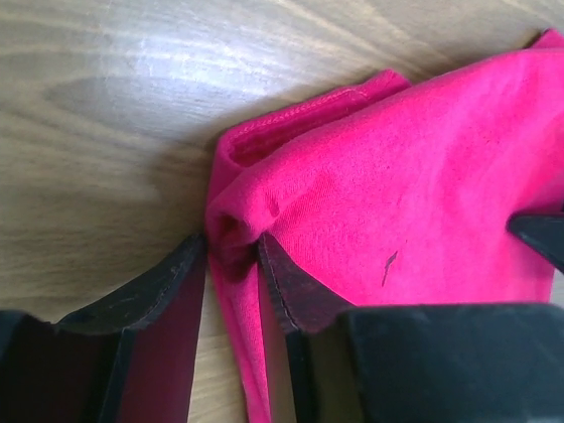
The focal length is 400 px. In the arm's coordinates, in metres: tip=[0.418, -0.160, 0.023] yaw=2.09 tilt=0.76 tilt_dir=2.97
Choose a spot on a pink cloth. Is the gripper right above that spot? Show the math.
Pink cloth: at (374, 170)
Going straight down, the gripper lands at: (230, 239)
Offset right in the picture ≈ 0.065 m
Offset up in the picture ≈ 0.021 m
Picture right, in the arm's axes = (cos(yaw), sin(yaw)) = (cos(2.09), sin(2.09)) = (-0.496, 0.868)
Picture up, in the arm's axes = (-sin(yaw), cos(yaw)) = (-0.868, -0.496)
Move = offset right · picture right + offset up · picture up = 0.065 · (-0.496, 0.868) + 0.021 · (-0.868, -0.496) = (-0.050, 0.046) m
New position = tip + move = (0.418, -0.160) + (-0.050, 0.046) = (0.368, -0.114) m
Distance to move = √((-0.050)² + 0.046²) = 0.068 m
Lined up (within 0.02 m)? 0.068 ≥ 0.02, so no
